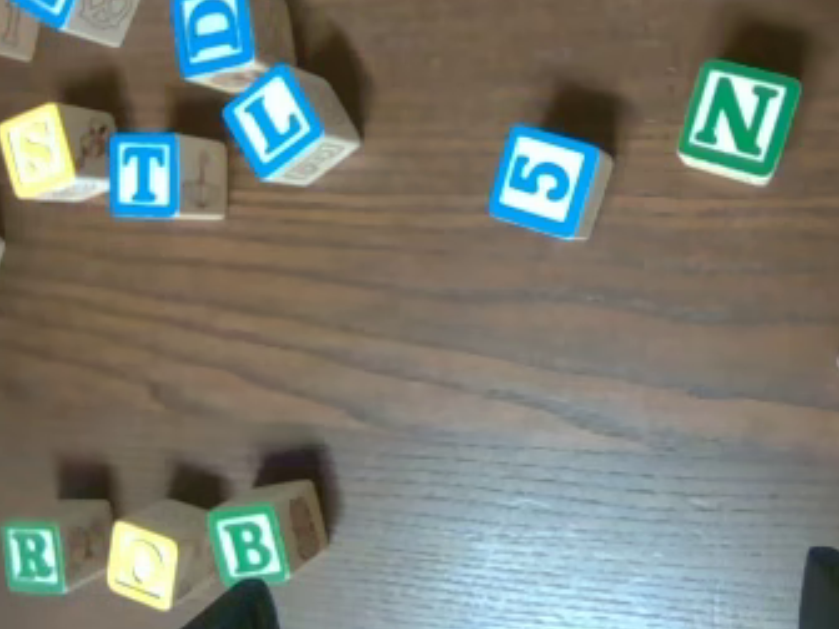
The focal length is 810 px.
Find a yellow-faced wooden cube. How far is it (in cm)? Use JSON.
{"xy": [51, 138], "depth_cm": 30.7}
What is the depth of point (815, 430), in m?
0.271
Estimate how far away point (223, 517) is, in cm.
30.3
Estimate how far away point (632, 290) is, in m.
0.283
